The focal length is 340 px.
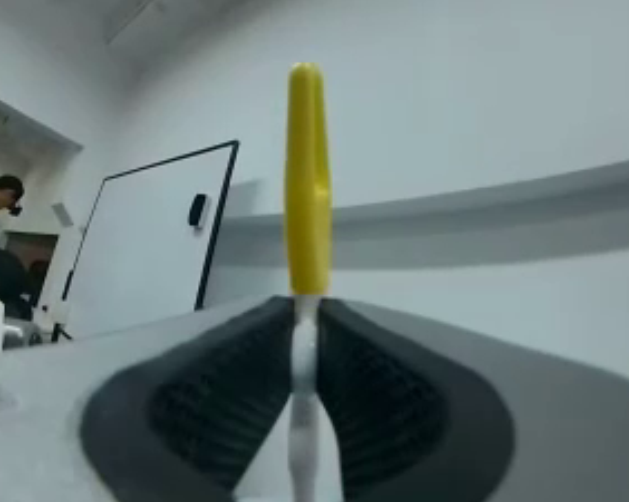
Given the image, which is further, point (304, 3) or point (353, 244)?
point (304, 3)

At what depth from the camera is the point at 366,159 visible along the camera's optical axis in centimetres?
109.2

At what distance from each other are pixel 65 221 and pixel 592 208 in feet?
11.807

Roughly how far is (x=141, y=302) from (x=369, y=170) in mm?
1049

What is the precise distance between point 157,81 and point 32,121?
1240 millimetres

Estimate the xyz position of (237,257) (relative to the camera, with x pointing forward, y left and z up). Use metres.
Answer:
(1.595, 0.354, -0.039)

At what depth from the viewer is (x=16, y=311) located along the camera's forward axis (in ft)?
4.014

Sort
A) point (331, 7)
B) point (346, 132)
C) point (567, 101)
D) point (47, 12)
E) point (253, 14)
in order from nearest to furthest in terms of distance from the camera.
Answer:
1. point (567, 101)
2. point (346, 132)
3. point (331, 7)
4. point (253, 14)
5. point (47, 12)

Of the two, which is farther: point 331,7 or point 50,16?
point 50,16

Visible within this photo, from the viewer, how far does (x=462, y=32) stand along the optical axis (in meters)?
0.957

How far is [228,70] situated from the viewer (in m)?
1.823

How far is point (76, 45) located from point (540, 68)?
12.228 ft

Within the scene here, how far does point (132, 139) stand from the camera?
2415mm

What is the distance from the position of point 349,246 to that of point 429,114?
0.550 meters

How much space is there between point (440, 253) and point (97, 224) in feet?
6.223

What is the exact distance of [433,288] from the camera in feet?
3.478

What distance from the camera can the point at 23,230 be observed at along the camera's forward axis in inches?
171.23

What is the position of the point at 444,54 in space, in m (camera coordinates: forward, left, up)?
(0.985, -0.465, 0.647)

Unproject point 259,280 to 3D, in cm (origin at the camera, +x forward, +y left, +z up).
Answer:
(148.1, 23.0, -12.7)

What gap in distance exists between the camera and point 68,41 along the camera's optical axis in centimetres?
238.1

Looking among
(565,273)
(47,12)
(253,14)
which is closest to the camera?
(565,273)

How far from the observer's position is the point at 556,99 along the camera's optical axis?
756 millimetres
